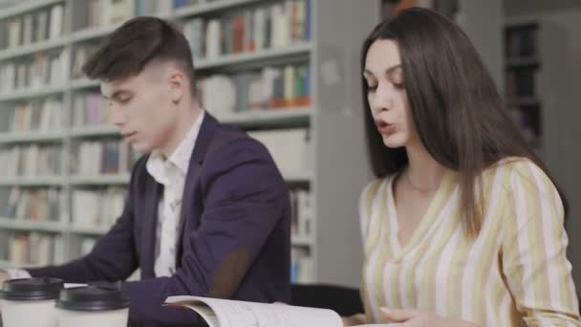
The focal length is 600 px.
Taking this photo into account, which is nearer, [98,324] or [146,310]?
[98,324]

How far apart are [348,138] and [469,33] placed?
1.05m

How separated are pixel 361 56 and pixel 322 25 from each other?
67.4 inches

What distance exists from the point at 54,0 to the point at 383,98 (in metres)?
4.24

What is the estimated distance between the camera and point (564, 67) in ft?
16.7

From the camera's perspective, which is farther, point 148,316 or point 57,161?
point 57,161

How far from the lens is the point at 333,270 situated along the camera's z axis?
2881 mm

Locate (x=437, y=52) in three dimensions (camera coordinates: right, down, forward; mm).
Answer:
(251, -191, 1030)

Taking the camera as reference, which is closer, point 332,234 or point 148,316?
point 148,316

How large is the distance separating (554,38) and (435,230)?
15.3 feet

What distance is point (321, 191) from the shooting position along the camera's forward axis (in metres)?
2.84

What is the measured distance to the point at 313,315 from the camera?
822 millimetres

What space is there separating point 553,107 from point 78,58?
12.7ft

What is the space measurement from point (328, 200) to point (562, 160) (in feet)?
10.2

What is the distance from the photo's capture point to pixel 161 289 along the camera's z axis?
112cm

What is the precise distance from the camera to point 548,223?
3.22 feet

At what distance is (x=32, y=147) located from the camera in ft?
15.6

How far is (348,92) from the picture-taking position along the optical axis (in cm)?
289

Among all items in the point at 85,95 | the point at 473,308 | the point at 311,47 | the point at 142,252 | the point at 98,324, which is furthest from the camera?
the point at 85,95

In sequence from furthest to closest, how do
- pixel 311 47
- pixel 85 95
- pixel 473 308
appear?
pixel 85 95 → pixel 311 47 → pixel 473 308

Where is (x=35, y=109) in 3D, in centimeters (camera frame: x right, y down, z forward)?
(-202, -43, 477)

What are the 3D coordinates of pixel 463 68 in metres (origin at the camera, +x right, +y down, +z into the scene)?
(0.30, -0.16, 1.04)

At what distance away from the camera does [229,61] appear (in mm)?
3281
